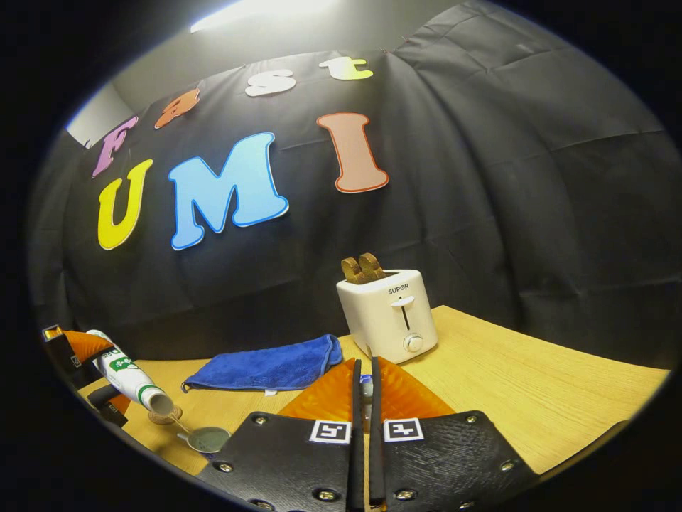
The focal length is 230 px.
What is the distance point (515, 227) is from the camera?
45.3 cm

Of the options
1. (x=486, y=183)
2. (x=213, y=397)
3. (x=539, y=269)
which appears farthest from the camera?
(x=486, y=183)

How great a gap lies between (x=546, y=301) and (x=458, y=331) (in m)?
0.289

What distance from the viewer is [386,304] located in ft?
1.019

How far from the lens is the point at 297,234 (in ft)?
1.817

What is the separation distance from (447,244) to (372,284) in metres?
0.357

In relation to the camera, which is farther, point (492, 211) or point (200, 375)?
point (492, 211)

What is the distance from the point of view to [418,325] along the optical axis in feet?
1.022

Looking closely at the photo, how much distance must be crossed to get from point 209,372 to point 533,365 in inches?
22.48

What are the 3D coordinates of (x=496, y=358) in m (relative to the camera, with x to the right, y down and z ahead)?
(0.204, 0.154, 0.222)

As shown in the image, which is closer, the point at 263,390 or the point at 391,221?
the point at 263,390

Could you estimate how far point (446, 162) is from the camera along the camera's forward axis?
22.41 inches

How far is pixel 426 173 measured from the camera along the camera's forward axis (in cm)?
58.8

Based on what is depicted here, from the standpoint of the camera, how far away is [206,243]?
1.704ft

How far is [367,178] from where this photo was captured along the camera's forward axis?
23.39 inches

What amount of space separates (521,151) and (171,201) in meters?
0.962

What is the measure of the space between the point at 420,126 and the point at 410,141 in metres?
0.086

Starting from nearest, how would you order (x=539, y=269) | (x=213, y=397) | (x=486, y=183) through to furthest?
1. (x=213, y=397)
2. (x=539, y=269)
3. (x=486, y=183)

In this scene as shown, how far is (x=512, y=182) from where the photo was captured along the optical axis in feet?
1.418

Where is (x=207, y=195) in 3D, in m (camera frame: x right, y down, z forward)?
(-0.366, -0.187, 0.523)

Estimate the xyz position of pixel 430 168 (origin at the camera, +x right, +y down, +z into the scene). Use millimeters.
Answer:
(257, -292, 585)

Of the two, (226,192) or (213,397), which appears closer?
(213,397)

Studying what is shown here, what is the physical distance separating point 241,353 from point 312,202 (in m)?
0.466
